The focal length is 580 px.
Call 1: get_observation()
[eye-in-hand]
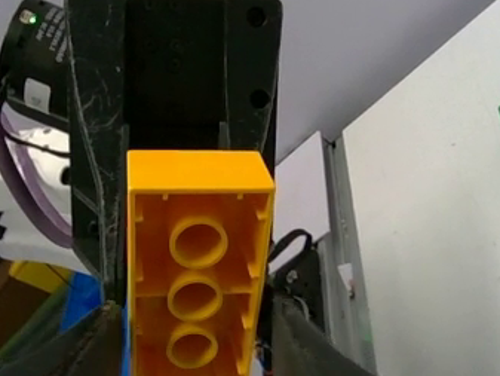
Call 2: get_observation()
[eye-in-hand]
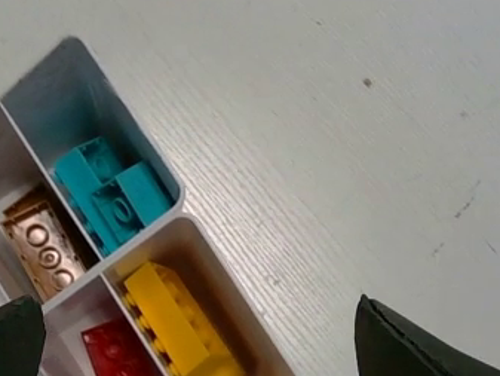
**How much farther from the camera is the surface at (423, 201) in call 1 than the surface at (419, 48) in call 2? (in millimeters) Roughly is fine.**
151

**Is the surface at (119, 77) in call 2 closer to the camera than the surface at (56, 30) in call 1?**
no

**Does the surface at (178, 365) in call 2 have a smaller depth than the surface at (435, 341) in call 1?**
yes

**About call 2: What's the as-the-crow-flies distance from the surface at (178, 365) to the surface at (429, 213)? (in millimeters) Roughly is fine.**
216

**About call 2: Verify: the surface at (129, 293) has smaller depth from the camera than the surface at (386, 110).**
yes

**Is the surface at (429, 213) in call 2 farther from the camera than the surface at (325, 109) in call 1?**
no

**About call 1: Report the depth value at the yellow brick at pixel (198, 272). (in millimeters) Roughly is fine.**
134

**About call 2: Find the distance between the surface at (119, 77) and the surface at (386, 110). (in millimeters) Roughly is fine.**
190

